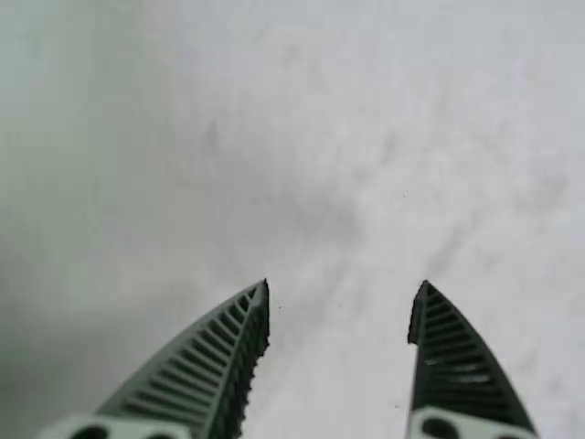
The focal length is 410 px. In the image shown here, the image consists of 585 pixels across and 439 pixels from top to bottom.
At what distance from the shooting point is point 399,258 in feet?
0.499

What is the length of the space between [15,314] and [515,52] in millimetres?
211

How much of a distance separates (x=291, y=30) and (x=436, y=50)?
54 millimetres

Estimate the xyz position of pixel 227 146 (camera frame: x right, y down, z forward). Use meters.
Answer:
(-0.025, -0.028, 0.155)

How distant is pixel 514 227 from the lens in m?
0.150

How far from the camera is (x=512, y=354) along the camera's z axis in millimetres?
150

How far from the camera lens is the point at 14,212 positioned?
0.526ft

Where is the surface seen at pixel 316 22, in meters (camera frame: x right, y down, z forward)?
(0.009, -0.073, 0.153)

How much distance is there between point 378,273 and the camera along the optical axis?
15.3 centimetres

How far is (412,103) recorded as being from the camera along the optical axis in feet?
0.496

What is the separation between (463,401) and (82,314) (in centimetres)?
13.8

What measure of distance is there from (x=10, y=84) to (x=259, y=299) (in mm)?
133

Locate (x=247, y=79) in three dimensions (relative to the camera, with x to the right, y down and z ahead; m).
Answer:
(-0.017, -0.053, 0.154)

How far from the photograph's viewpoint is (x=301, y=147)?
0.504 ft

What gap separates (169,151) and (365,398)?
11.8cm

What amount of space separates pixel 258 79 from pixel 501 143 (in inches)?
3.61

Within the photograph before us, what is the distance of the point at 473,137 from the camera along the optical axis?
150mm

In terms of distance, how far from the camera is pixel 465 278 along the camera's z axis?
15.1 cm
